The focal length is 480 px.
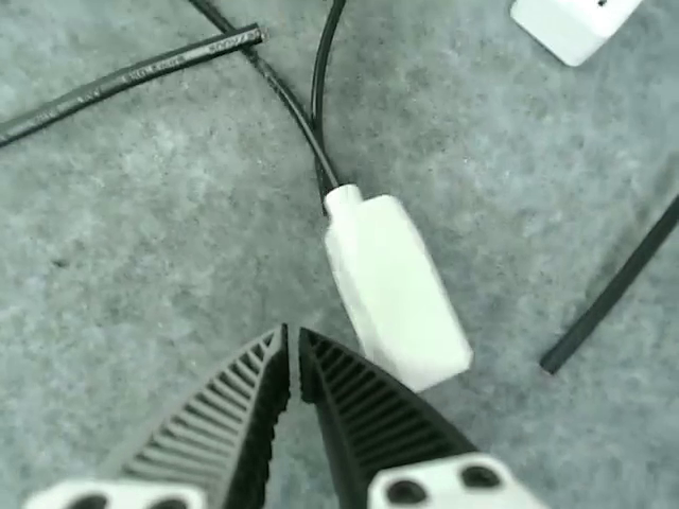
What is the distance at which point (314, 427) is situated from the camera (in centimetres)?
14.2

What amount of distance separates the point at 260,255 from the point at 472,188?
0.230ft

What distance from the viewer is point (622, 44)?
161mm

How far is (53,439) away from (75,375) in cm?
1.8

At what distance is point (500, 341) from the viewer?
0.490 ft

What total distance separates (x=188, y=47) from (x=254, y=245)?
63 mm

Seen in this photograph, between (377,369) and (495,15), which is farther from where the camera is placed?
(495,15)

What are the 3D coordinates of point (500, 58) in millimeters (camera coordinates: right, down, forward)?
(53, -64, 157)

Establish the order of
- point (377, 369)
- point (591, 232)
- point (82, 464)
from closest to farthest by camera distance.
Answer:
point (377, 369)
point (82, 464)
point (591, 232)

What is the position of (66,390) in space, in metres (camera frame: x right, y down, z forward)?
(-0.077, 0.039, 0.136)

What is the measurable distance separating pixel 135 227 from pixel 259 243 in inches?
1.43

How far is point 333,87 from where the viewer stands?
15.0cm

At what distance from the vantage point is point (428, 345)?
121 millimetres

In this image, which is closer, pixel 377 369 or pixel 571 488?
pixel 377 369

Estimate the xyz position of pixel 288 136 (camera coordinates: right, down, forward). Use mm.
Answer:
(-15, -36, 148)

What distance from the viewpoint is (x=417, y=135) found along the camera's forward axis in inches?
5.98

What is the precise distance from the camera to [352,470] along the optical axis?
0.266 ft

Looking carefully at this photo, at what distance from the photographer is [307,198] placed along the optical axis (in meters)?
0.147

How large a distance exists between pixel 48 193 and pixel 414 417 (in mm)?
120

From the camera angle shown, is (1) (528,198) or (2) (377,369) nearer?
(2) (377,369)

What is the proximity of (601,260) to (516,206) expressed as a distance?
0.033 m

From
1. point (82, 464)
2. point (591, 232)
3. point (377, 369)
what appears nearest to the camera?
point (377, 369)

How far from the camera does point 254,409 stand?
3.66 inches
